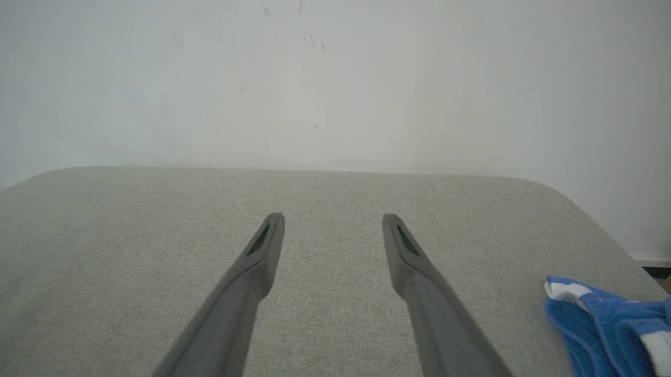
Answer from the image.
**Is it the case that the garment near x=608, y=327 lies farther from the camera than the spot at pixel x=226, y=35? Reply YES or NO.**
NO

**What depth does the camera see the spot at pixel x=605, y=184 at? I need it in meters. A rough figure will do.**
0.54

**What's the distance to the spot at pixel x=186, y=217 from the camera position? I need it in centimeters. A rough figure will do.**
34

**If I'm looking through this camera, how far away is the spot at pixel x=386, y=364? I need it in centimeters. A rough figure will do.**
19

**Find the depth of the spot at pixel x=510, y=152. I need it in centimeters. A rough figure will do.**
53

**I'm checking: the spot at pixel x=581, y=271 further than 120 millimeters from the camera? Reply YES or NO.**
YES

